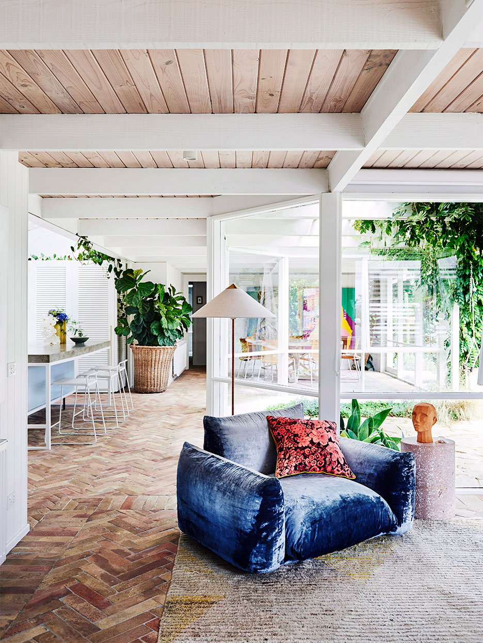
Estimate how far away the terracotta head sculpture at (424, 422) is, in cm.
332.0
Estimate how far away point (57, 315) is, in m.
6.441
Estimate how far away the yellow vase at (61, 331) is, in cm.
648.8
